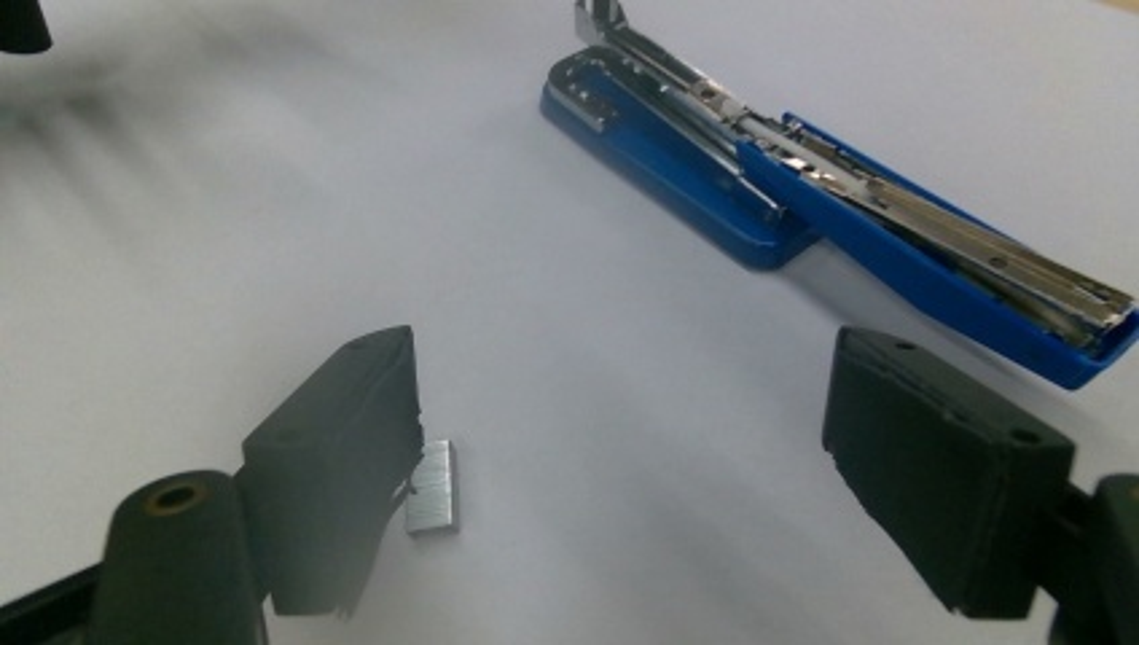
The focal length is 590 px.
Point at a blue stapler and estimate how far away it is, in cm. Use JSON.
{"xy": [764, 181], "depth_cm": 19.2}
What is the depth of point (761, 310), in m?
0.19
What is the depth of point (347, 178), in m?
0.24
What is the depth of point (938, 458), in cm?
7.2
